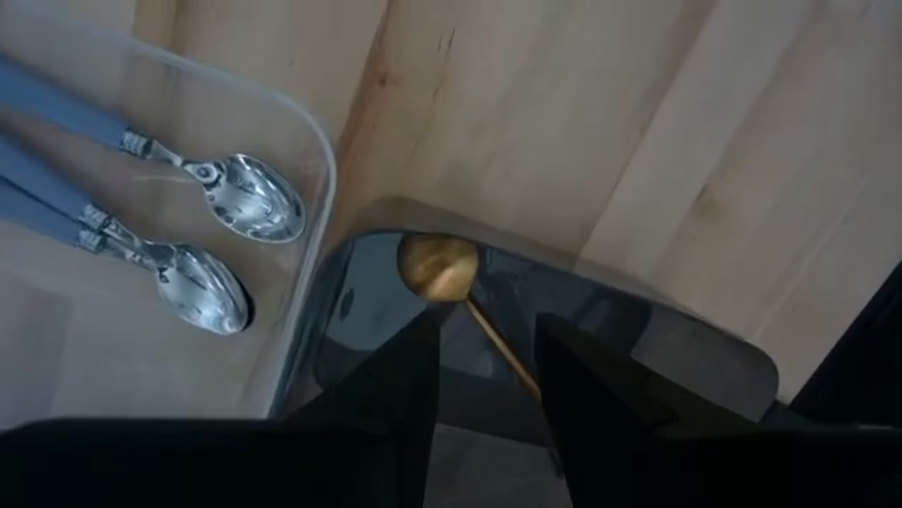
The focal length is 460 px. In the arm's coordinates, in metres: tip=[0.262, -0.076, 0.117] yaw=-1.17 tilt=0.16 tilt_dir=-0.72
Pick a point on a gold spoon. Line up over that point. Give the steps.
Gold spoon: pixel (440, 268)
Spot straight below the gripper: (439, 226)
Offset right in the image: about 0.000 m
Offset up in the image: about -0.021 m
Image right, in the arm's axes = (cos(yaw), sin(yaw)) = (cos(-1.17), sin(-1.17)) = (0.390, -0.921)
Image up, in the arm's axes = (-sin(yaw), cos(yaw)) = (0.921, 0.390)
Move = offset right * image right + offset up * image up = 0.000 * (0.390, -0.921) + (-0.021) * (0.921, 0.390) = (-0.019, -0.008) m
Goal = tip + move = (0.262, -0.076) + (-0.019, -0.008) = (0.243, -0.084) m
Length of the move = sqrt((-0.019)^2 + (-0.008)^2) = 0.021 m
Lined up to begin with (within 0.02 m)? 0.021 >= 0.02, so no
